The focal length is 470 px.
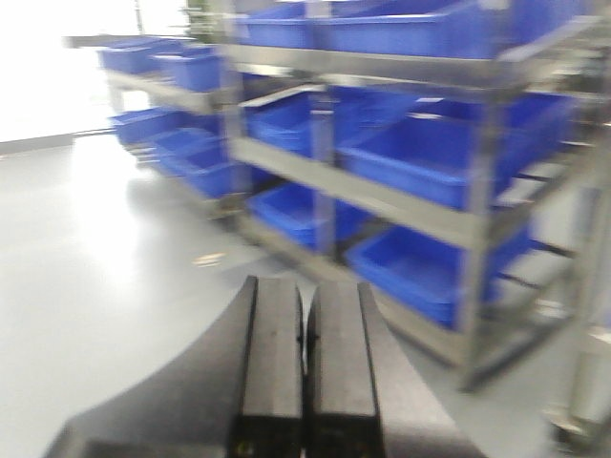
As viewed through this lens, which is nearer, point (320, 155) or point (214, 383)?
point (214, 383)

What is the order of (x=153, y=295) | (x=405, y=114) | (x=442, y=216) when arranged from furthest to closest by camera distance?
(x=153, y=295) > (x=405, y=114) > (x=442, y=216)

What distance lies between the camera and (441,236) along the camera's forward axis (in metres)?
1.37

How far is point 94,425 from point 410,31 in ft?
4.16

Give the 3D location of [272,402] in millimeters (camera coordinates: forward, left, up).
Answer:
(75, 3, -30)

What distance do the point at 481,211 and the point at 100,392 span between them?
1197mm

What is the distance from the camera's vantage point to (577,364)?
1.10 meters

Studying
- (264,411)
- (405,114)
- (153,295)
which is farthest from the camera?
(153,295)

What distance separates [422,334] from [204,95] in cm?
141.0

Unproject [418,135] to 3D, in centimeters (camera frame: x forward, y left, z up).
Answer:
(170.1, -43.6, 25.7)

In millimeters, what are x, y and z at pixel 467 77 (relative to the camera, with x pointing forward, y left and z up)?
(1151, -407, 307)

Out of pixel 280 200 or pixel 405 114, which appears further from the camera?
pixel 280 200

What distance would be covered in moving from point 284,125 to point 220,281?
0.71 meters

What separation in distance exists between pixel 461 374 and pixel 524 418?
0.616 feet

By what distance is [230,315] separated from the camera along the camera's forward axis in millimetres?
96

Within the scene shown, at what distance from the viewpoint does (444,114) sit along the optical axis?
1.66 m

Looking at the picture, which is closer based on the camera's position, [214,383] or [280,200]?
[214,383]

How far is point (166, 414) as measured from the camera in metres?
0.07

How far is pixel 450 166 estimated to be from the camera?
1.67 m

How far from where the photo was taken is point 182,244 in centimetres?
236.6

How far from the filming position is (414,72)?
48.00 inches

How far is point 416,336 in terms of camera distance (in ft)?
5.15

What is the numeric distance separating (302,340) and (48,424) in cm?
153.6
